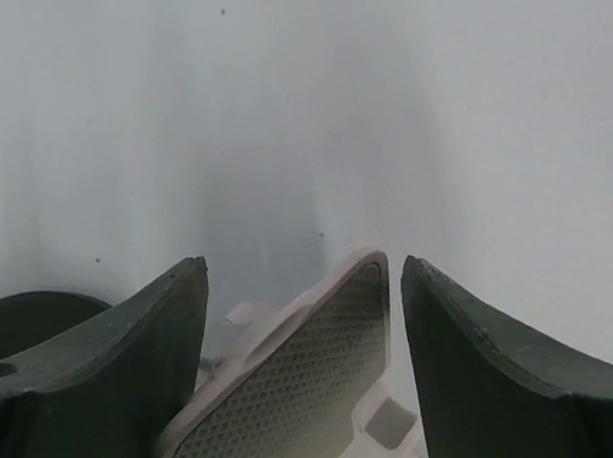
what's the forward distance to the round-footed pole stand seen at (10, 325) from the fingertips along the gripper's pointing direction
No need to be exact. Close to 2 cm.
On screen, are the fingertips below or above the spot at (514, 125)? In the picture, the fingertips are below the spot at (514, 125).
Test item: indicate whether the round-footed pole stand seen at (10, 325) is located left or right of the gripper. It's left for the round-footed pole stand seen at (10, 325).
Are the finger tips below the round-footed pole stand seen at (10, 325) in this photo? No.
